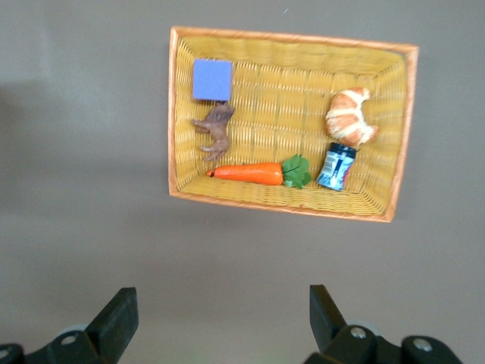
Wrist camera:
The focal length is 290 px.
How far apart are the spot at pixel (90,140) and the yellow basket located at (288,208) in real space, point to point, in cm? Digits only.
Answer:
41.0
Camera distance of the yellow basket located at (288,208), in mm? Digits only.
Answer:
512
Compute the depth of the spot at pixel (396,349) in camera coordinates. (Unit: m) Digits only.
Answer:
0.101
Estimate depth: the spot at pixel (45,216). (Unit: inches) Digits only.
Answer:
24.3
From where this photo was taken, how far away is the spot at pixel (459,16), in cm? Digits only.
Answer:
49.0
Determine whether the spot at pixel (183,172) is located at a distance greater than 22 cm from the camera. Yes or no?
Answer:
yes
